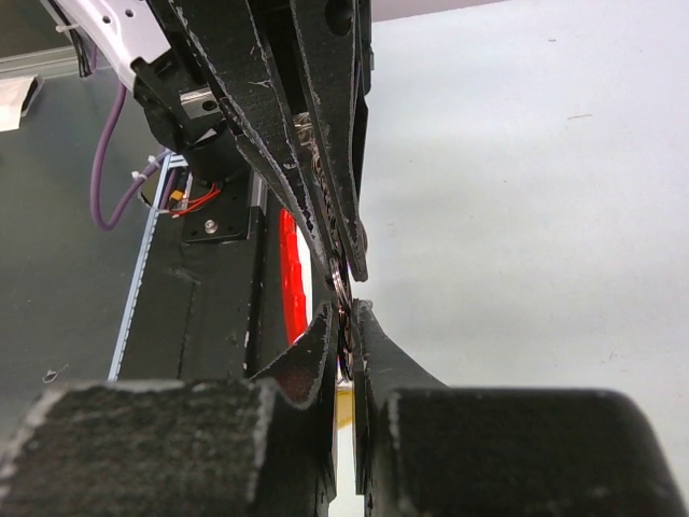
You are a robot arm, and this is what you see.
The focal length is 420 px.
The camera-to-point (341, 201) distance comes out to 14 cm.
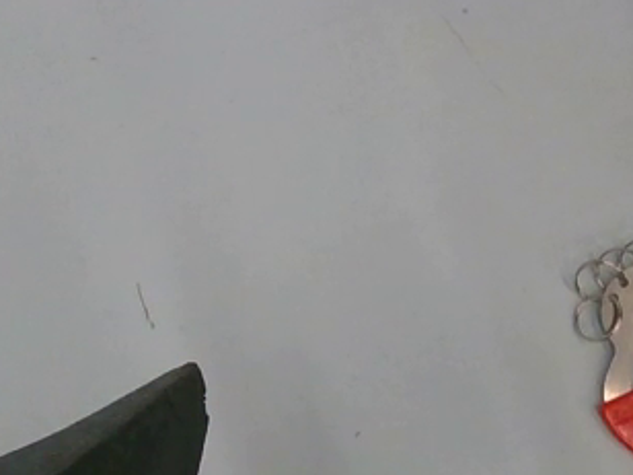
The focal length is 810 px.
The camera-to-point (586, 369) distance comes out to 34 cm.
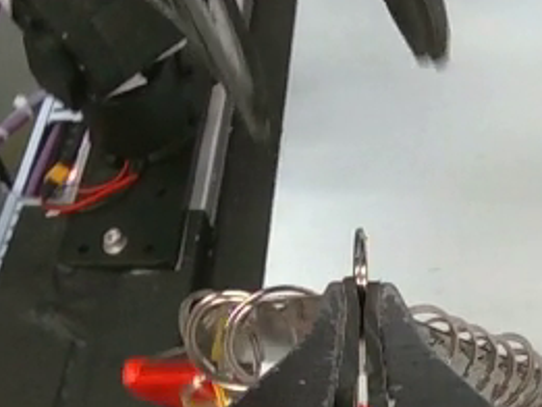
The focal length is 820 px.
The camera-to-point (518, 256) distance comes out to 44 cm.
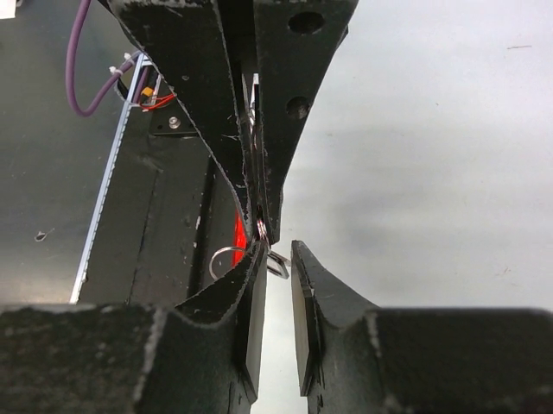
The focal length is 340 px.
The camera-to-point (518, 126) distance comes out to 35 cm.
